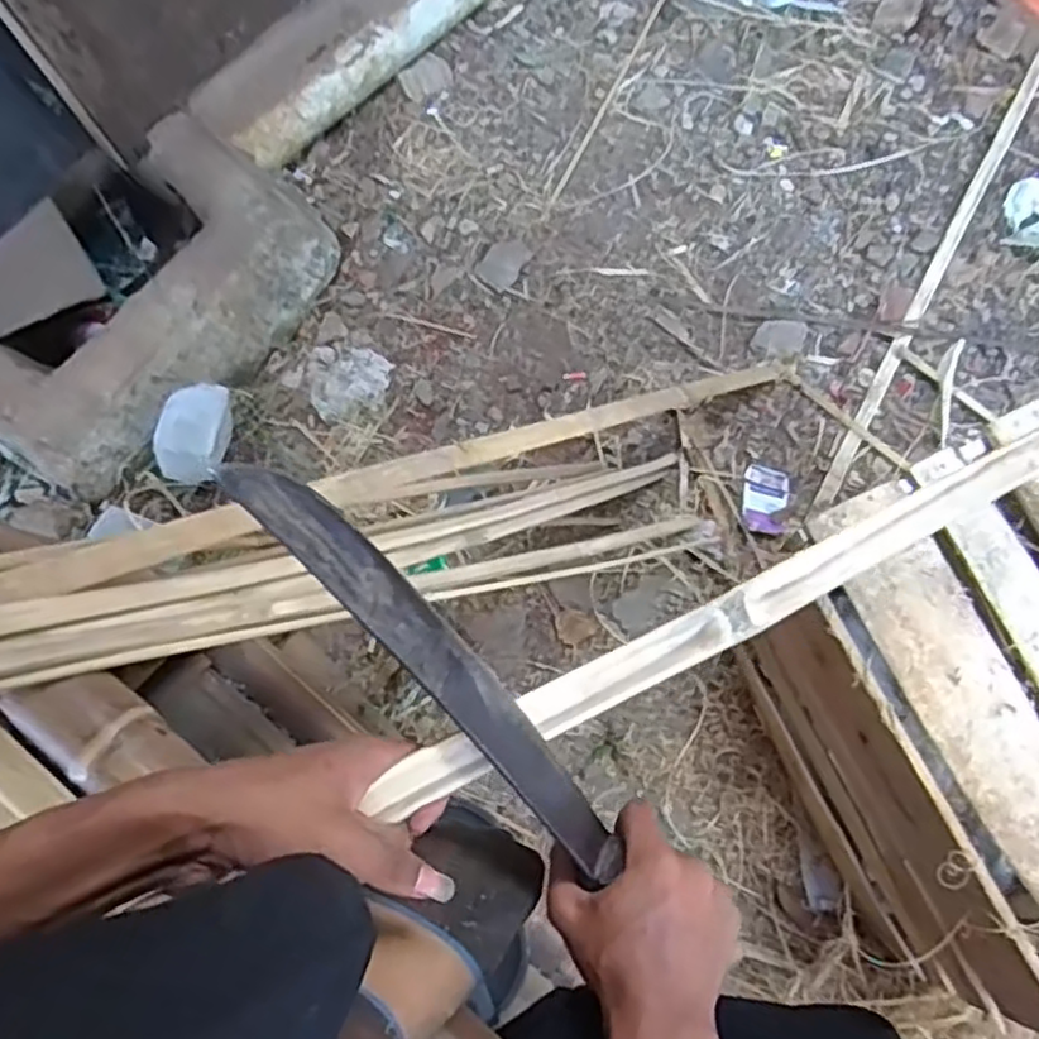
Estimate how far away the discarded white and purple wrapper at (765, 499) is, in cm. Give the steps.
Edge pixels: (765, 466), (765, 534)
Physical size ≈ 9.9 cm
Size in the image = 534 - 466 = 68 px
Focal length ≈ 860 px
Depth = focal length * physical size / size in the image = 860 * 9.9 / 68 = 125.2 cm
